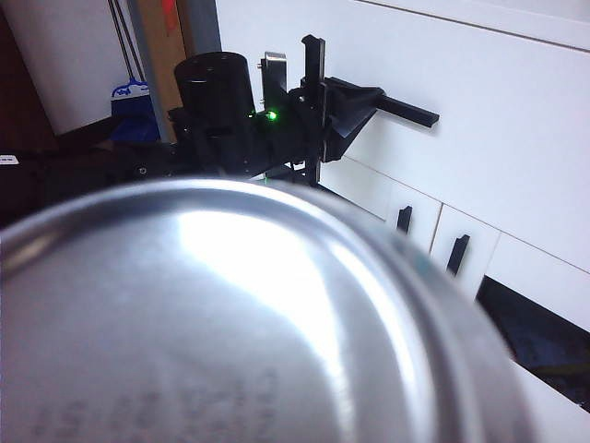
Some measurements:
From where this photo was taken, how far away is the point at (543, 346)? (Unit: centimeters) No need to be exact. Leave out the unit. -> 48
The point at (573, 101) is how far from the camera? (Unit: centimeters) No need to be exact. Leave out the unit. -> 34
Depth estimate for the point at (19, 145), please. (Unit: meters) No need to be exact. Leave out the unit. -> 2.01
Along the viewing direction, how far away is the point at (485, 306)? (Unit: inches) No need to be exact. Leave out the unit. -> 20
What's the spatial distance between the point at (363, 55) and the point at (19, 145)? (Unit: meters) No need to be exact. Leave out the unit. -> 2.10
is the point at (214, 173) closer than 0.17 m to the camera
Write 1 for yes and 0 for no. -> 0
